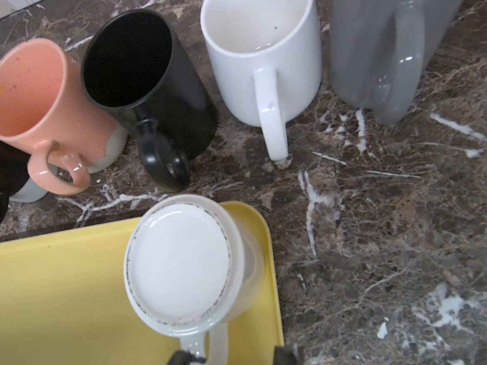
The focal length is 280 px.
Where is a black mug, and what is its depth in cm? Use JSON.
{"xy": [139, 79], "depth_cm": 25.7}
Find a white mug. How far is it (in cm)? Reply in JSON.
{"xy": [195, 263], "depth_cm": 16.6}
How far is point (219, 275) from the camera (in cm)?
16.1
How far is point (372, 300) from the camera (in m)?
0.211
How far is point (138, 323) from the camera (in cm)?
25.5
